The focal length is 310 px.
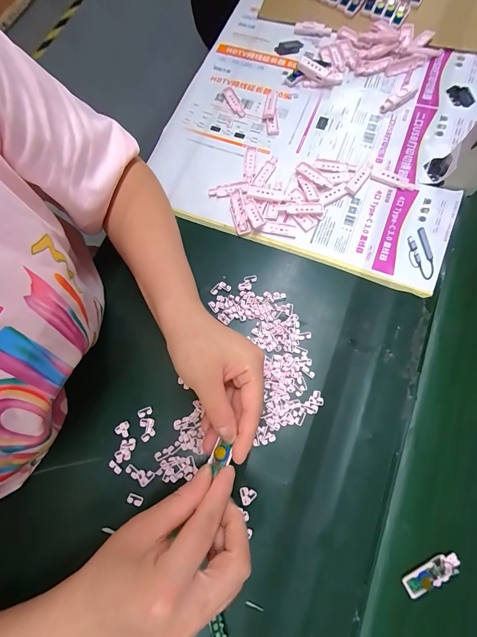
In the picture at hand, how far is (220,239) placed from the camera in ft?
1.270

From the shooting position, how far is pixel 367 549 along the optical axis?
0.282 metres

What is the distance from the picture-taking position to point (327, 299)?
35.7 cm

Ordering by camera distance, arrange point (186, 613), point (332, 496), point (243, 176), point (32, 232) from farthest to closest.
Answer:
point (243, 176)
point (332, 496)
point (32, 232)
point (186, 613)

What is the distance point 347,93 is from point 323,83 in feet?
0.128

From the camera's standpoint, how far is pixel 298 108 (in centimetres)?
43.5

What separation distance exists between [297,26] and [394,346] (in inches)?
20.16

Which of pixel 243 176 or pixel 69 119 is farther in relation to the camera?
pixel 243 176

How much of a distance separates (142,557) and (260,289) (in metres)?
0.263

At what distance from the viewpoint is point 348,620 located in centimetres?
27.0

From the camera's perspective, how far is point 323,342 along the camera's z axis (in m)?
0.343

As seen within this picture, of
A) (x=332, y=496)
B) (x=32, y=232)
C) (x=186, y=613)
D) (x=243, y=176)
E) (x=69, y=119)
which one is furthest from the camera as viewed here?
(x=243, y=176)

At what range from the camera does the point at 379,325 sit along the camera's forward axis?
1.122 ft

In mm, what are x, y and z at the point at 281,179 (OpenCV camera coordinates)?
(55, -180, 397)

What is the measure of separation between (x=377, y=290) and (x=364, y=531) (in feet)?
0.802

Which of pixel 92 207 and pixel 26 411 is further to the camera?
pixel 92 207

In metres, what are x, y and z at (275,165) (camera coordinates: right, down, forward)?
(0.049, -0.203, 0.407)

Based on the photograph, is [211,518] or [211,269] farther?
[211,269]

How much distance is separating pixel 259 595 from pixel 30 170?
401 millimetres

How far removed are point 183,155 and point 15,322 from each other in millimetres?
331

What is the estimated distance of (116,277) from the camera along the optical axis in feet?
1.216

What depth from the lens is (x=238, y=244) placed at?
384 mm

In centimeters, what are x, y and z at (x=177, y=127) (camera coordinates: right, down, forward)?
(-8.6, -26.8, 43.2)
